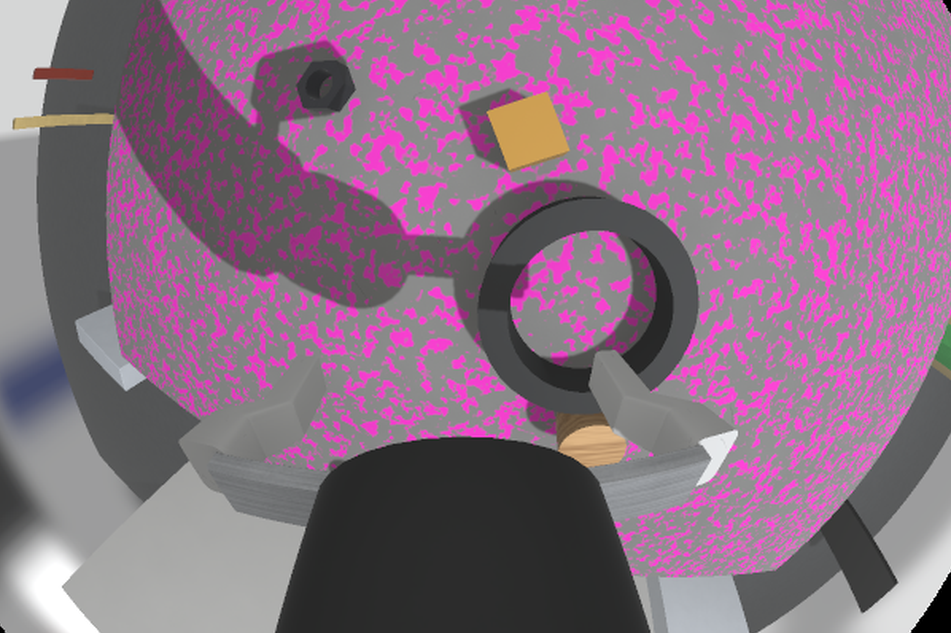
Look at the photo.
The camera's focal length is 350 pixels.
(1) What's the sideways correction so the jaws line up with the nut?
A) left 7.4 centimetres
B) right 7.4 centimetres
Solution: A
(2) What's the sideways correction so the jaws line up with the roll of tape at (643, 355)?
A) left 9.1 centimetres
B) right 9.1 centimetres
Solution: B
(3) What's the sideways correction so the jaws line up with the cube?
A) left 2.8 centimetres
B) right 2.8 centimetres
Solution: B
(4) What's the sideways correction so the jaws line up with the cylinder?
A) right 6.6 centimetres
B) left 6.6 centimetres
Solution: A
(5) What's the sideways correction so the jaws line up with the surface at (775, 325)?
A) right 18.7 centimetres
B) left 18.7 centimetres
Solution: A
(6) What's the sideways correction so the jaws line up with the surface at (322, 434)?
A) right 9.9 centimetres
B) left 9.9 centimetres
Solution: B
(7) Going by the picture from the wrist, should the gripper shift up or shift down to point at the cube?
A) up
B) down
Solution: A
(8) Please say distance from gripper finger tip until the surface at (692, 38).
A) 19.4 centimetres
B) 31.4 centimetres
C) 7.4 centimetres
D) 12.0 centimetres
Solution: A
